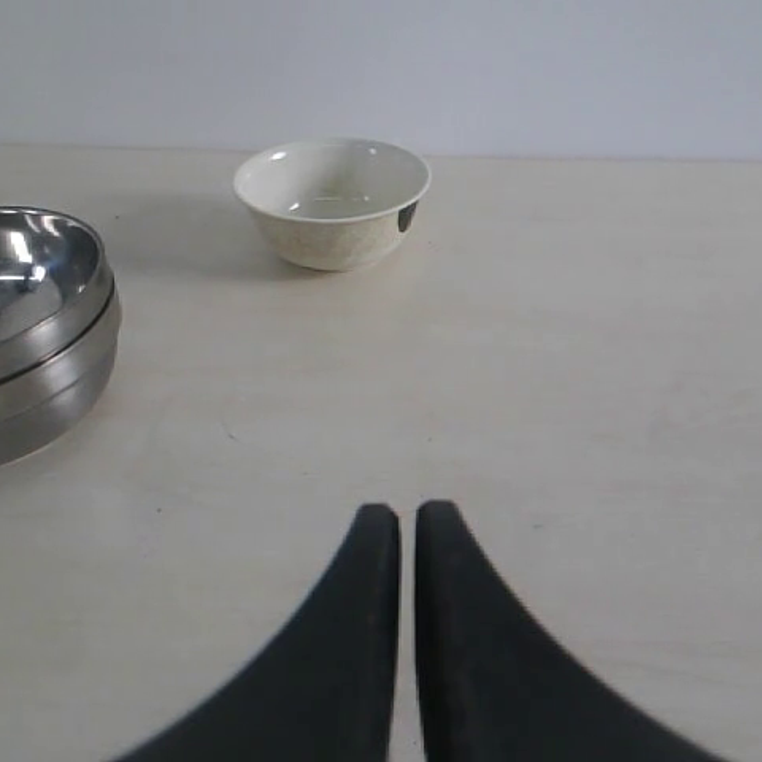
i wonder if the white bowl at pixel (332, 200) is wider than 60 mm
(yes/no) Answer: Yes
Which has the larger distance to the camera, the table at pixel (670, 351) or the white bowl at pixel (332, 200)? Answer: The white bowl
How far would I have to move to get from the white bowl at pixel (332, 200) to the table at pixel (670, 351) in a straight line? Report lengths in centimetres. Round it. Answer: 26 cm
